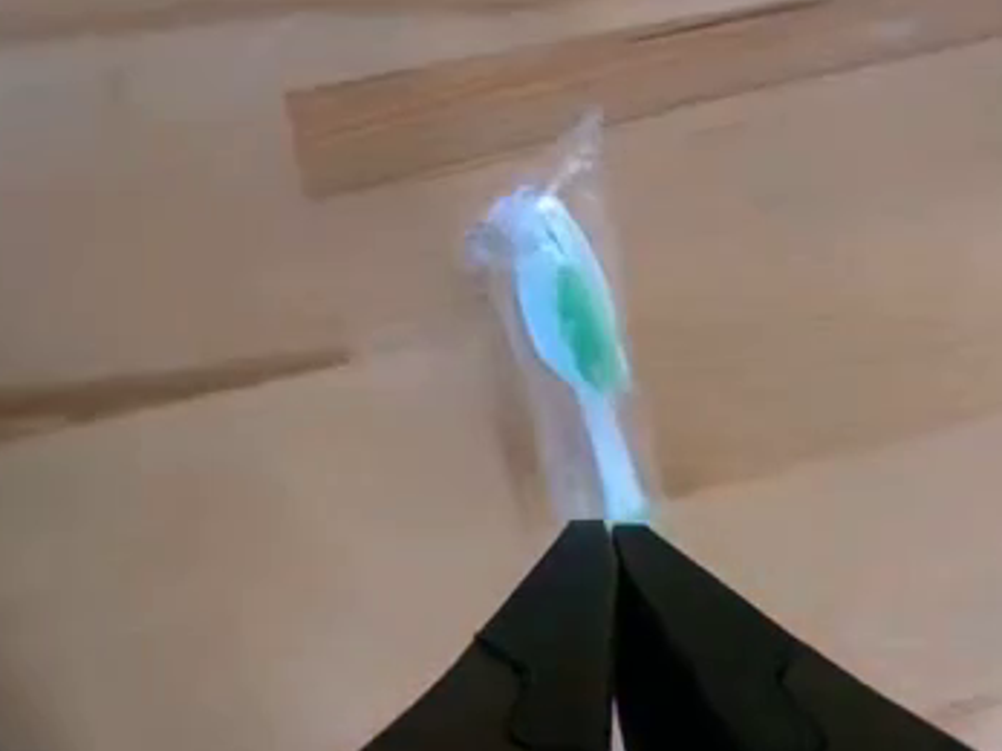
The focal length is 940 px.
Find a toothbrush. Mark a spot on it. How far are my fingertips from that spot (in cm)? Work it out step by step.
Where the fingertips would meet: pixel (604, 565), depth ≈ 11.0 cm
Toothbrush: pixel (564, 296), depth ≈ 16.8 cm
Ahead = object depth - fingertip depth = 16.8 - 11.0 = 5.8 cm
Right of the fingertips ≈ -0.2 cm
Down from the fingertips ≈ -3.8 cm
Straight-line distance = sqrt(ahead^2 + right^2 + down^2) = sqrt(5.8^2 + (-0.2)^2 + (-3.8)^2) = 6.9 cm
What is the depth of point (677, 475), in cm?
21.3
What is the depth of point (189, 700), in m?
0.208
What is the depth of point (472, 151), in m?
0.159
